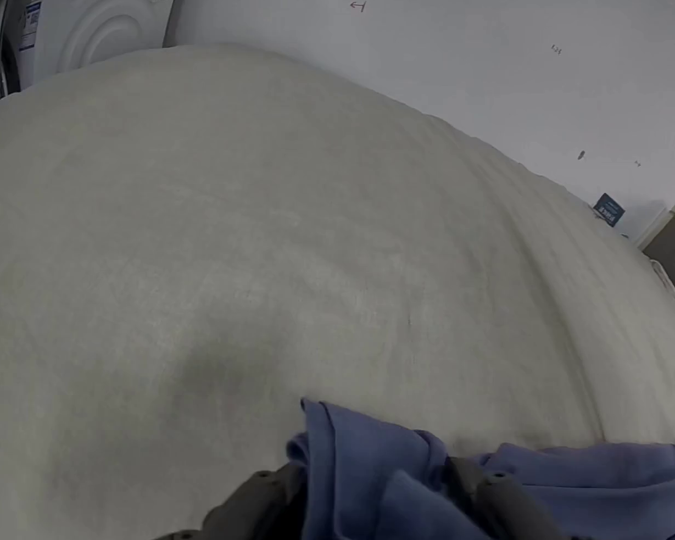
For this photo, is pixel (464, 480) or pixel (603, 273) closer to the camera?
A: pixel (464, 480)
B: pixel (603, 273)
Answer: A
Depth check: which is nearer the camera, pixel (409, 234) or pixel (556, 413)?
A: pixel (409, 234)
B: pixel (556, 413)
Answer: B
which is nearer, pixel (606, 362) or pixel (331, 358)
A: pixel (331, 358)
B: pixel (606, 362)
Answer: A
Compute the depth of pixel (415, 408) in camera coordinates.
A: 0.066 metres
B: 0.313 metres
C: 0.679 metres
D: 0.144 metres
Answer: D
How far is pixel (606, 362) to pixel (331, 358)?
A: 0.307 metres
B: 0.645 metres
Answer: A
